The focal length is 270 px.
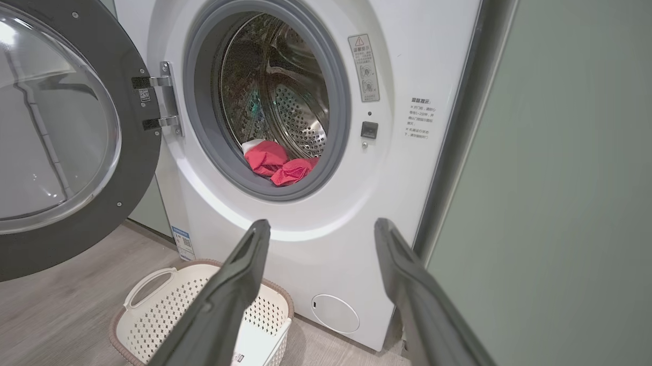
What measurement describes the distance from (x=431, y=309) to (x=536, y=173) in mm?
352

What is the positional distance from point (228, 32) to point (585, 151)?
1.813 feet

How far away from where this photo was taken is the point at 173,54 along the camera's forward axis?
0.504 m

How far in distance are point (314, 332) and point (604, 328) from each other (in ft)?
1.754

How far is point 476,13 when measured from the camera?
28.8 cm

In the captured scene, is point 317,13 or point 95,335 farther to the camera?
point 95,335

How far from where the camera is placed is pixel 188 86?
0.515 meters

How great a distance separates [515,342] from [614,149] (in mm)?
336

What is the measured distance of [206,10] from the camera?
435 mm

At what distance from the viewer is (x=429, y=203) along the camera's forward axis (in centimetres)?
40.8

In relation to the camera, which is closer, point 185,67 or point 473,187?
point 473,187

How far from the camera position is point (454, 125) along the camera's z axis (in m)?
0.359

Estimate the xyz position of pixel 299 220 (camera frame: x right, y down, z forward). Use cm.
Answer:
(-5.4, 7.6, 52.3)

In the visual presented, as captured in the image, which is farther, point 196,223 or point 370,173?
point 196,223

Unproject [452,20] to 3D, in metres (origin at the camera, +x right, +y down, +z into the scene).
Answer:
(0.136, -0.176, 0.299)

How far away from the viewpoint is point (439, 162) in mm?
364

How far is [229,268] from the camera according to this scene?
0.081 meters

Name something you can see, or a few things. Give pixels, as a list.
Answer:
- shiny perforated steel drum (299, 115)
